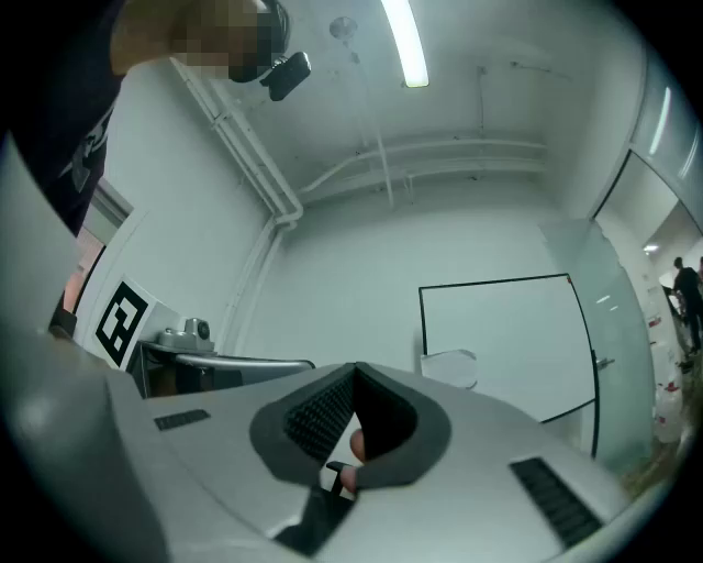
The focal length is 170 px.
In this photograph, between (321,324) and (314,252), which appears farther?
(314,252)

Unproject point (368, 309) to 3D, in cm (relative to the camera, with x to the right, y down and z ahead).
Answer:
(12.6, 24.9, 147.3)

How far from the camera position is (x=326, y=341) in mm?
1435

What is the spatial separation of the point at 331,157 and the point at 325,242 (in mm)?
1313

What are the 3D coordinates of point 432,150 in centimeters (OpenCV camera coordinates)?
(105.6, -179.4, 178.3)

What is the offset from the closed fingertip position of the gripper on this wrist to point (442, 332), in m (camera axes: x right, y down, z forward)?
(0.522, 0.246, 0.782)

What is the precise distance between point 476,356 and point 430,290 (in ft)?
1.62

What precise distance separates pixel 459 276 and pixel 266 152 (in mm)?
2300

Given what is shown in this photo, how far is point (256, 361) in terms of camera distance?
9.9 centimetres

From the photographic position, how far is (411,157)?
1.95 metres

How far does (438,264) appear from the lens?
1485 millimetres

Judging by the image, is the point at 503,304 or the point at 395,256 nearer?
the point at 503,304

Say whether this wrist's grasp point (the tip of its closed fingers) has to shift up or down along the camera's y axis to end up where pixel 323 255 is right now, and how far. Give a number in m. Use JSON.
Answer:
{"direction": "up", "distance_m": 0.379}

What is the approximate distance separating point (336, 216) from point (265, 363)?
2.55 meters

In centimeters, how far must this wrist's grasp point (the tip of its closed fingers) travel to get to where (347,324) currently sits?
139.0

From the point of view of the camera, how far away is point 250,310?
1.59 meters

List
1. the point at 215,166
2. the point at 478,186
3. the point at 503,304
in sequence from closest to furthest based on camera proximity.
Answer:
the point at 503,304, the point at 215,166, the point at 478,186

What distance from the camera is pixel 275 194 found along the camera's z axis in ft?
5.85

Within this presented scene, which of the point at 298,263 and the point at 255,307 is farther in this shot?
the point at 298,263

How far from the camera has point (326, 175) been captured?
189.4 centimetres

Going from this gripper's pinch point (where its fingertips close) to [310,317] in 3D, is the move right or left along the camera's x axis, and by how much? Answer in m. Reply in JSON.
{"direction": "left", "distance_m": 0.438}

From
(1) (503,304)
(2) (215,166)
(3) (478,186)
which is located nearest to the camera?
(1) (503,304)

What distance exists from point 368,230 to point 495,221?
60.74 inches

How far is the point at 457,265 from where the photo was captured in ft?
4.64

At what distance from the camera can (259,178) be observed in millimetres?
1564

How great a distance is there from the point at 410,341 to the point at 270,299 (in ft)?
5.41

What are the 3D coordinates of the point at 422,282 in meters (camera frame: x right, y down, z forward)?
(0.617, 0.002, 1.446)
